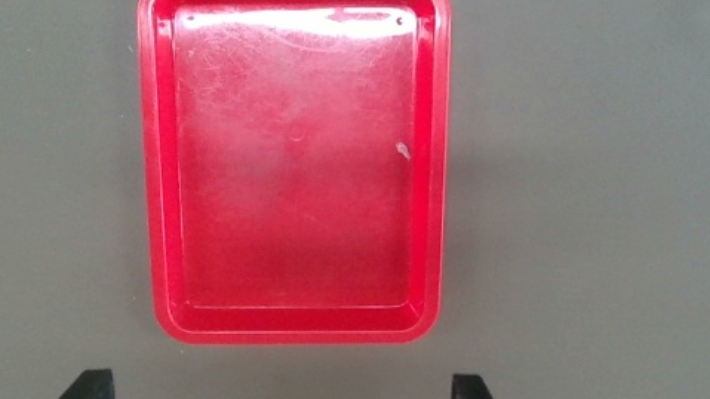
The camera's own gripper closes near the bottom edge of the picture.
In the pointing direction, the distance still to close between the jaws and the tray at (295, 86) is 370mm.
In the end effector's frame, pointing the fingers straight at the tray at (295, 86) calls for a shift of 14mm to the left and 101mm up.
